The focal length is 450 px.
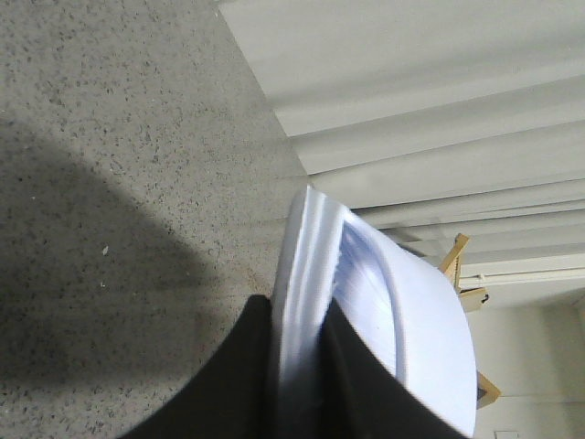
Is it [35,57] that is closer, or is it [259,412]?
[259,412]

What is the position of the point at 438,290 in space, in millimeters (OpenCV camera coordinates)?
(56, 35, 176)

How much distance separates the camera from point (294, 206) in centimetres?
10.8

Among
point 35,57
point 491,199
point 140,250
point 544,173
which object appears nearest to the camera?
point 35,57

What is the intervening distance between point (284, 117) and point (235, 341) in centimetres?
56.4

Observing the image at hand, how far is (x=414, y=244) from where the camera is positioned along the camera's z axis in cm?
118.9

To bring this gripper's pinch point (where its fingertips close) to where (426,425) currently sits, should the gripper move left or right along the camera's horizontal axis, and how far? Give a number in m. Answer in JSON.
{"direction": "right", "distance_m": 0.019}

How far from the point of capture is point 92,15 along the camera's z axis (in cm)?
26.2

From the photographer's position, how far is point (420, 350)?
14.6 cm

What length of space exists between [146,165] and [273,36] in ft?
0.874

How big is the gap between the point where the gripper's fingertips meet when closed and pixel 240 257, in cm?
32.7

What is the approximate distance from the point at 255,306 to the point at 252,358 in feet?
0.072

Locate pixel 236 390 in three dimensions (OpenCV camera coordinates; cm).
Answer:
(-0.9, 3.0, 7.2)

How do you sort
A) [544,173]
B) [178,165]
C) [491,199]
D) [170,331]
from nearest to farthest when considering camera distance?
[170,331] → [178,165] → [544,173] → [491,199]

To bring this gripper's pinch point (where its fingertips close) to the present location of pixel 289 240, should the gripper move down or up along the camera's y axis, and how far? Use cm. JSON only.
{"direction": "up", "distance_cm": 2.4}

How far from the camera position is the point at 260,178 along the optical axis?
1.721 ft

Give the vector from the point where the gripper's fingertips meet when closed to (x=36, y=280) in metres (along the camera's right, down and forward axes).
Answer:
(-0.112, 0.002, 0.083)

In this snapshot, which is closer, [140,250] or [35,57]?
[35,57]

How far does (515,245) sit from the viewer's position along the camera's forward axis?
3.905 feet

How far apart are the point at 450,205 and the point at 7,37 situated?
2.969 ft

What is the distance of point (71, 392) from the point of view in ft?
0.694

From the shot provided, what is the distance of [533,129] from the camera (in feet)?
2.327

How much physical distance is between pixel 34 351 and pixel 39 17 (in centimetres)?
15.6

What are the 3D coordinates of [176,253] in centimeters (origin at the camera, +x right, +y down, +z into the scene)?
(-8.3, 3.7, 32.0)

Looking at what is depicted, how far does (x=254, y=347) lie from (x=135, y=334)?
20.3 centimetres

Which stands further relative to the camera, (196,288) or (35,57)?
(196,288)

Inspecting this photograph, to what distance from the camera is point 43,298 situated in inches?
7.95
